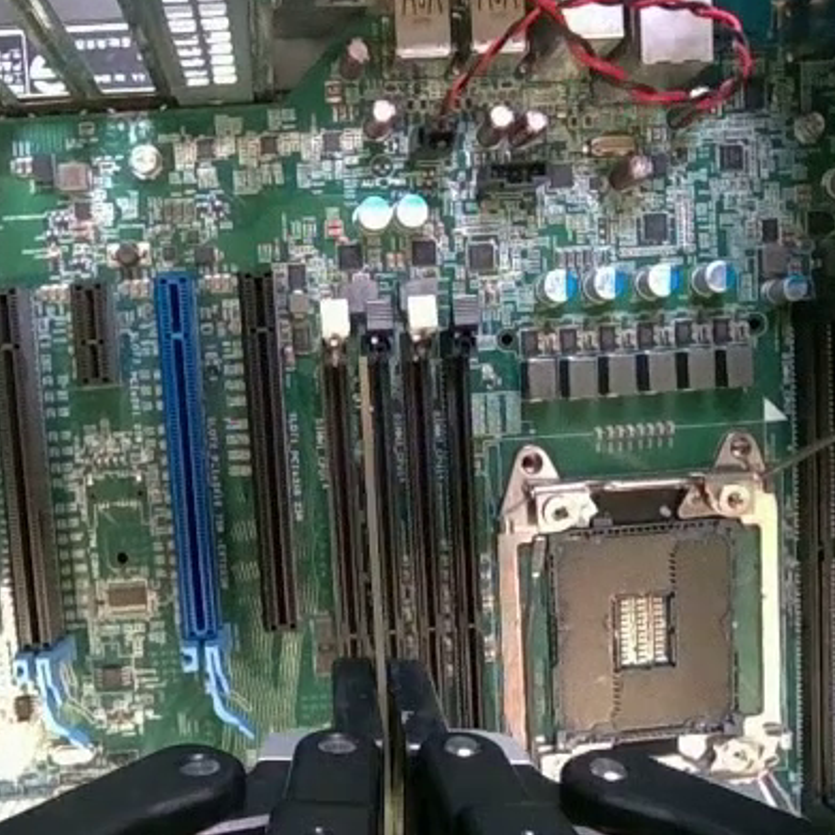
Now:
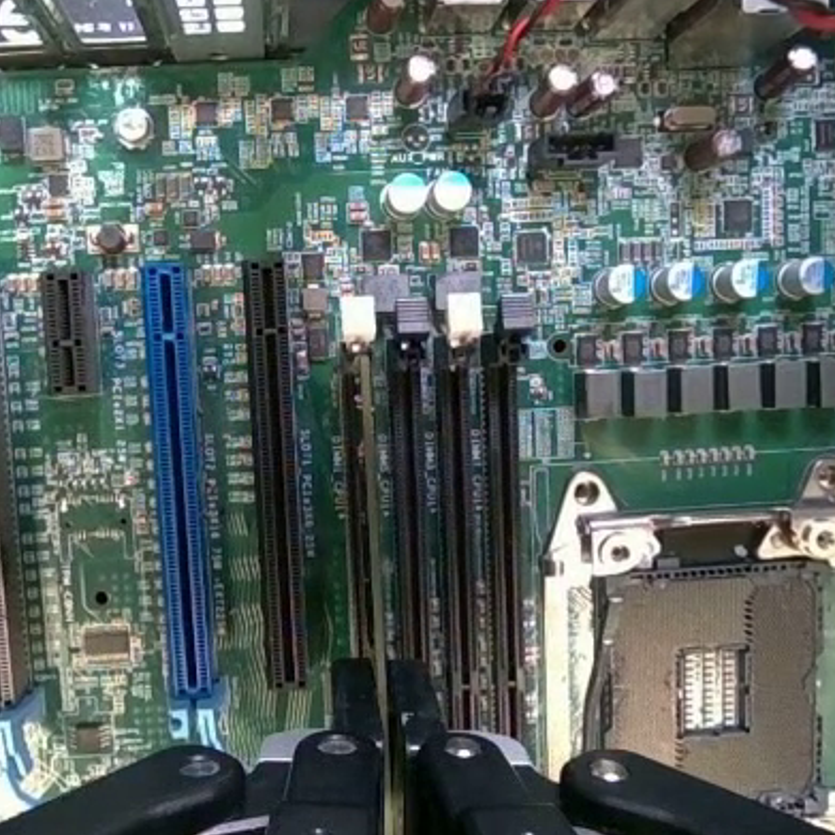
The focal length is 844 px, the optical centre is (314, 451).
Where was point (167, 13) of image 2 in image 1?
[171, 65]
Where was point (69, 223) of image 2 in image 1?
[92, 242]
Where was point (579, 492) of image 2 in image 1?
[526, 462]
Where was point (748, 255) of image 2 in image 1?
[665, 260]
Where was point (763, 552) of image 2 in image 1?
[683, 511]
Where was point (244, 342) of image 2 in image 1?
[240, 340]
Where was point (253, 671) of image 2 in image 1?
[251, 619]
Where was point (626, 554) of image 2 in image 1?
[566, 514]
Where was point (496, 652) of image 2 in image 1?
[457, 600]
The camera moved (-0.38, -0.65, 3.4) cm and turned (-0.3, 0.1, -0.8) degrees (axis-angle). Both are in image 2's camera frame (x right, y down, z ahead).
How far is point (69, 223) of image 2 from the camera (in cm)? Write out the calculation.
Match in image 1: (92, 242)
Lens distortion: small
Corrected for the turn = (92, 242) rotated by (0.3, -0.1, 0.8) degrees = (93, 234)
Parallax in x = 93 - 69 = 24 px
Pixels from centre = 93 - 314 = -221 px
Depth = (focal length × move right - pixels from centre × move ahead) / parallax = (844 × (-0.38) - (-221) × 3.4) / 24 = (-320.72 - (-751.4)) / 24 = 430.68 / 24 = 17.9 cm
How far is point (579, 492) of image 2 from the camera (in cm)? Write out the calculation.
Match in image 1: (526, 462)
Lens distortion: small
Corrected for the turn = (526, 462) rotated by (0.3, -0.1, 0.8) degrees = (524, 461)
Parallax in x = 524 - 579 = -55 px
Pixels from centre = 524 - 314 = 210 px
Depth = (focal length × move right - pixels from centre × move ahead) / parallax = (844 × (-0.38) - 210 × 3.4) / (-55) = (-320.72 - 714) / (-55) = -1034.72 / (-55) = 18.8 cm
